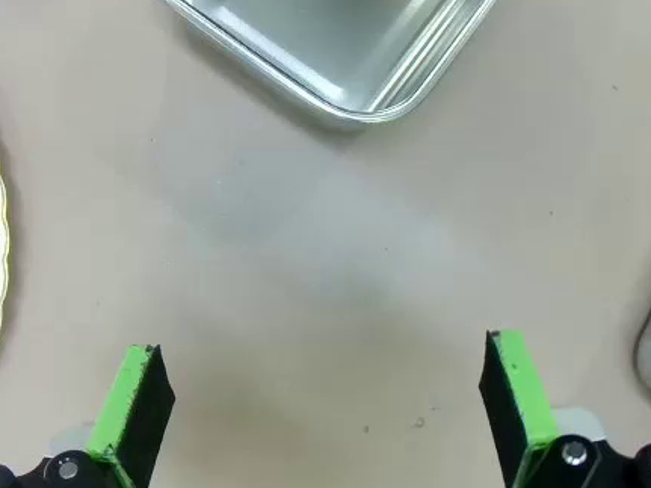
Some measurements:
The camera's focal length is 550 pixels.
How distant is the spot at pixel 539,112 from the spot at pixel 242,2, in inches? About 6.2 inches apart.
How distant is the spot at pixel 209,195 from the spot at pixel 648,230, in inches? About 9.3 inches apart.
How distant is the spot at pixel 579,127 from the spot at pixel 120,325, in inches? About 9.8 inches apart.
